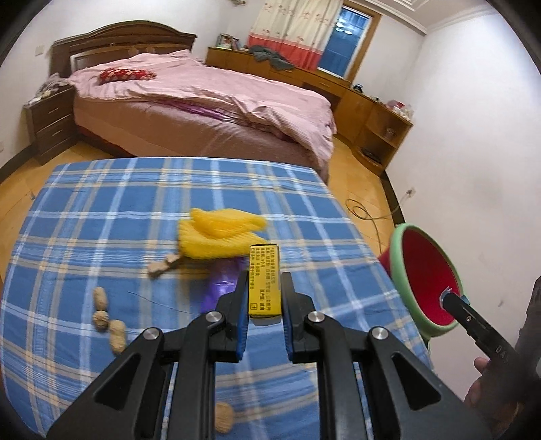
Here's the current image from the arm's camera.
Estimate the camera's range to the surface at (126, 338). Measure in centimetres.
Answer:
Approximately 13.2 cm
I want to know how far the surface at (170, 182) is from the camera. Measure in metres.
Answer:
Approximately 0.289 m
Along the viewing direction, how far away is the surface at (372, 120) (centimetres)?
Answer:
Approximately 216.8 cm
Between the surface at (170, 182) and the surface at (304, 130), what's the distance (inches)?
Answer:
Approximately 24.3 in
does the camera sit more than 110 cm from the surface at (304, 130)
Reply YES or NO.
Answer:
NO
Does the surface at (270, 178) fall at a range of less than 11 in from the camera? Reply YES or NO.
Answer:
NO
